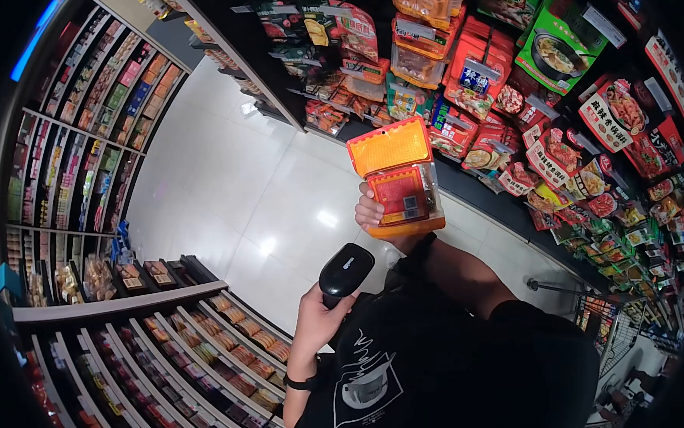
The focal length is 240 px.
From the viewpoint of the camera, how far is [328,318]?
14.03 inches

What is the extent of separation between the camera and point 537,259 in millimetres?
1277

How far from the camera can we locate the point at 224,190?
1882mm

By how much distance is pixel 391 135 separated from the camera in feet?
1.564

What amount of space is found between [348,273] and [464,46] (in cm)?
71.2

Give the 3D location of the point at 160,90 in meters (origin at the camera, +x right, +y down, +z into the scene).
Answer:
(-2.114, -1.418, 1.863)

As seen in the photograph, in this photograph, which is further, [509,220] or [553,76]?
[509,220]

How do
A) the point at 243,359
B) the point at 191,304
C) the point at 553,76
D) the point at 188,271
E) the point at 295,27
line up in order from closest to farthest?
the point at 553,76, the point at 295,27, the point at 243,359, the point at 191,304, the point at 188,271

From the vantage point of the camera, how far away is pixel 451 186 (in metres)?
1.422

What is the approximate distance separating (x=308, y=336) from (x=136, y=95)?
2.889m

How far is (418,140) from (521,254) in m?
1.498

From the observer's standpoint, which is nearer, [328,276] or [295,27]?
[328,276]

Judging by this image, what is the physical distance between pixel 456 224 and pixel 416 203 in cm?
122.2

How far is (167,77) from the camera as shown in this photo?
1813 mm

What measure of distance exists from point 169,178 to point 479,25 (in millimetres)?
2703

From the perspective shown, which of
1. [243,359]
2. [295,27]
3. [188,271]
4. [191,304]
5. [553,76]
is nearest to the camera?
[553,76]

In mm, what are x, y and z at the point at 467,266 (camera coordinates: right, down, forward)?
(252, 106, 422)

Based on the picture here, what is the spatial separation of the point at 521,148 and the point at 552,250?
107.0 centimetres

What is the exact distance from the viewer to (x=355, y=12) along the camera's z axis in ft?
1.745

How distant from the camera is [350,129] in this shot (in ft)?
5.262

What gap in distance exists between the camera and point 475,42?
19.37 inches

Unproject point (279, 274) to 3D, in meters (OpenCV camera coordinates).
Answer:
(-0.499, 0.477, 1.801)

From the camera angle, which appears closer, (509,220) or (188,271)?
(509,220)
